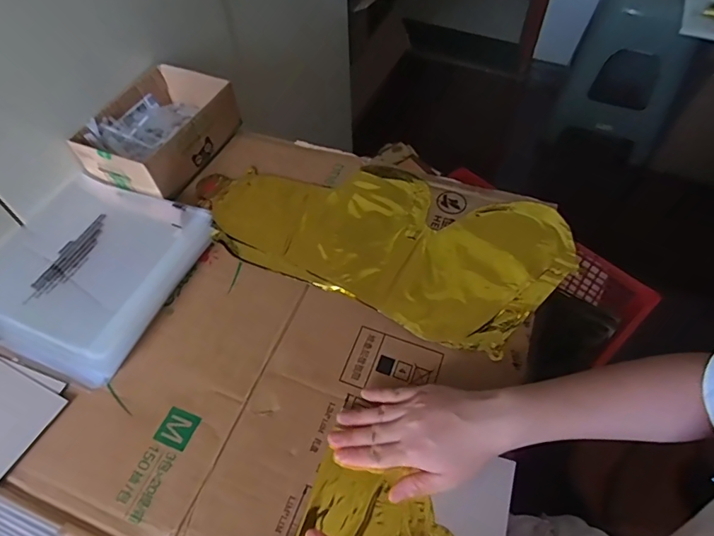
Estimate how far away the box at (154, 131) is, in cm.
64.2
